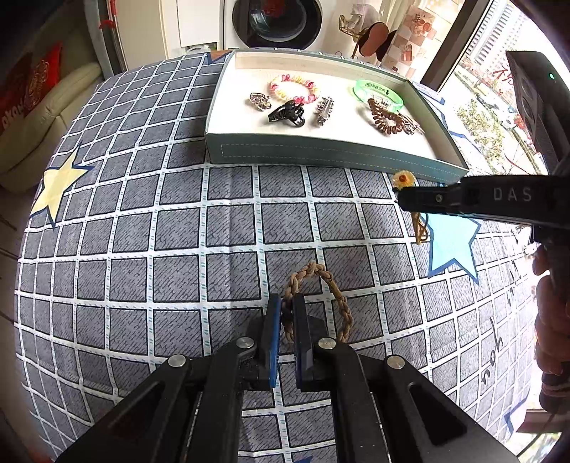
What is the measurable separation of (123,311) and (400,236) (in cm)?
23.7

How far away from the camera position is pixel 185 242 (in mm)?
151

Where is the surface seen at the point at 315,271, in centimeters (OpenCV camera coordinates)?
(1.8, 1.8, 14.2)

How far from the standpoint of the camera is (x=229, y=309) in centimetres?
14.0

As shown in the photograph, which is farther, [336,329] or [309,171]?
[309,171]

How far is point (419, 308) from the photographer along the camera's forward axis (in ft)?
0.515

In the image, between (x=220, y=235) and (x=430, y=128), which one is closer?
(x=220, y=235)

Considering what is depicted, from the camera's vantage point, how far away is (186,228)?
156mm

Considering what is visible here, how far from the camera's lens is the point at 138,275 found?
13.7cm

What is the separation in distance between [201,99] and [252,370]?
28.5cm

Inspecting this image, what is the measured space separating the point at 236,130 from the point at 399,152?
0.518 feet

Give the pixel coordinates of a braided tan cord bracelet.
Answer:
(322, 281)

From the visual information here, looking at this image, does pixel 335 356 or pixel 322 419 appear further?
pixel 322 419

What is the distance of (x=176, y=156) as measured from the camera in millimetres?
179

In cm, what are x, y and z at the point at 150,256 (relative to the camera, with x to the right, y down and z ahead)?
(-10.4, 1.0, 14.4)

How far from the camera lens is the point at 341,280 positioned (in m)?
0.157

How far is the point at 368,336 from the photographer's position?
0.144m

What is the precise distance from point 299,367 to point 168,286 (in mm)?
116

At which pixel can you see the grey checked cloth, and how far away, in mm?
[143, 232], 150 mm
